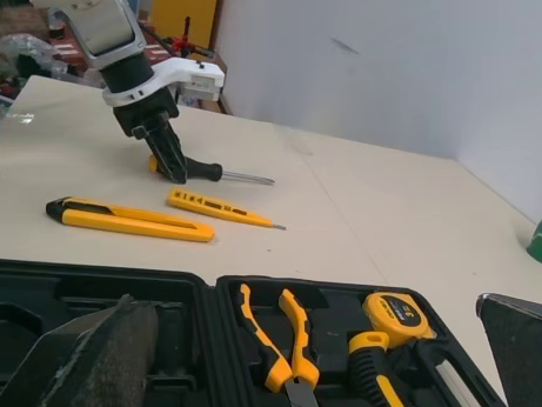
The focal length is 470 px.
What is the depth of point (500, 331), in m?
0.091
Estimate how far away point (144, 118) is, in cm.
47.7
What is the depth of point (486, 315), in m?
0.098
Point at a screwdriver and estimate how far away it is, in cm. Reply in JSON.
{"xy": [181, 199], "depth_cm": 47.9}
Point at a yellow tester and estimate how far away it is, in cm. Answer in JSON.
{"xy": [393, 313], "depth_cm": 37.1}
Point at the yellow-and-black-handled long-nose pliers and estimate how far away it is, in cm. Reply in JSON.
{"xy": [296, 375], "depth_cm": 29.4}
